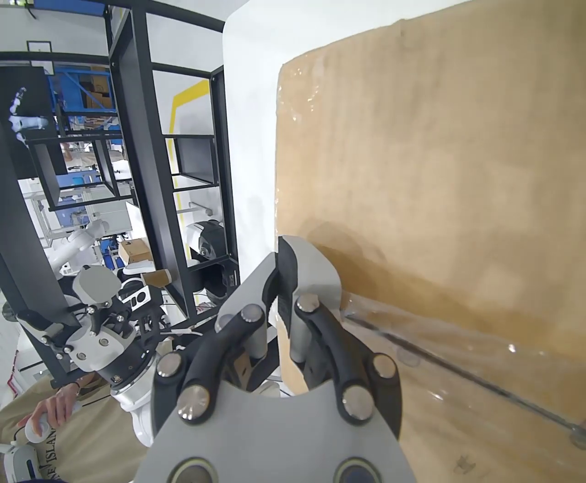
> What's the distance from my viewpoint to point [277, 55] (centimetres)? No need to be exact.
31cm
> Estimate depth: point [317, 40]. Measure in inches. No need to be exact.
10in
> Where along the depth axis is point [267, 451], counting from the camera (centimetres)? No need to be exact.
5cm
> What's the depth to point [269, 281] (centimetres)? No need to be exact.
10cm
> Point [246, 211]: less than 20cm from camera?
No
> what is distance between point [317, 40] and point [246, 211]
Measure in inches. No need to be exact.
13in
